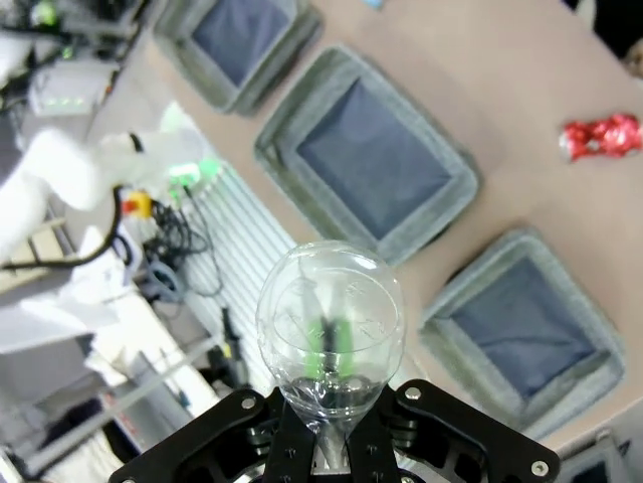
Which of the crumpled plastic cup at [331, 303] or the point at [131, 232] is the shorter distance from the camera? The crumpled plastic cup at [331, 303]
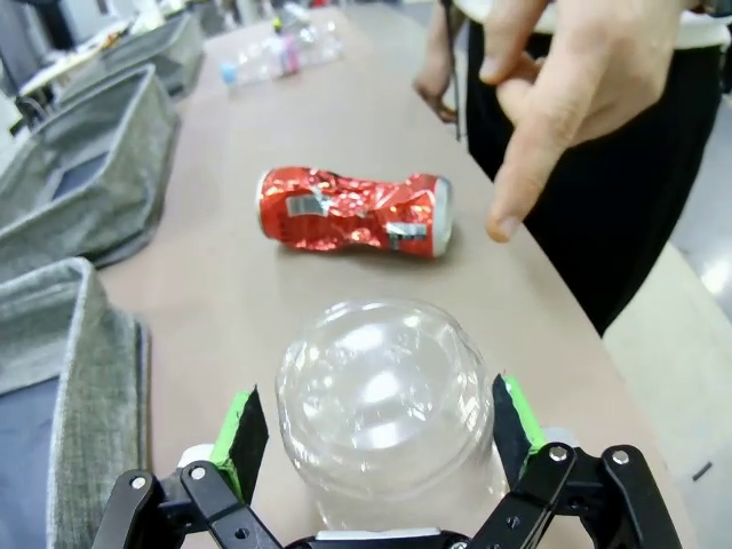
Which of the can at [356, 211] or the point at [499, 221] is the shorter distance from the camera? The point at [499, 221]
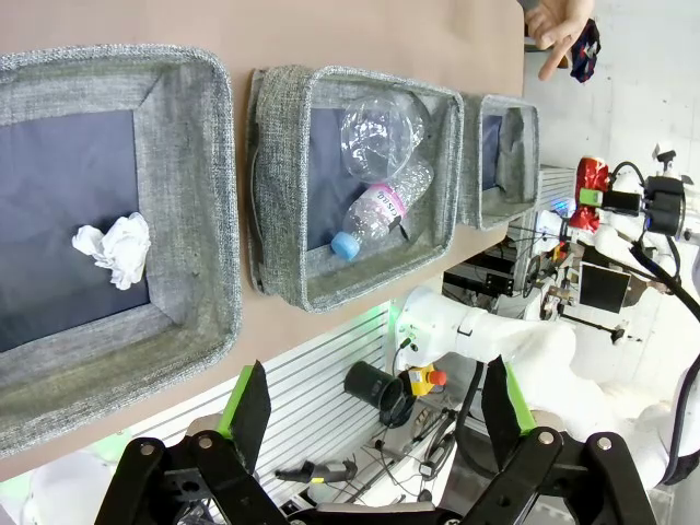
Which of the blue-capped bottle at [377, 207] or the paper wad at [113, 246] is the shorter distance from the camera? The paper wad
